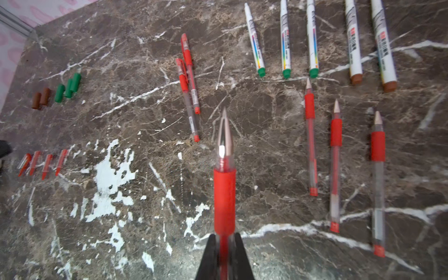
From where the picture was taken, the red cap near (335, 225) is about 16 centimetres away.
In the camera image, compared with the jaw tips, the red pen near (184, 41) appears higher.
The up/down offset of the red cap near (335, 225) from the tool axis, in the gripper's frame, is 6 centimetres down.
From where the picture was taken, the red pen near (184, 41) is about 28 centimetres away.
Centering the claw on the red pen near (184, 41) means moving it 6 centimetres left and 11 centimetres up.
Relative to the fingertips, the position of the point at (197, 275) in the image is lower.
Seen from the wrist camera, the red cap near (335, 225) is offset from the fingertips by 12 centimetres right.
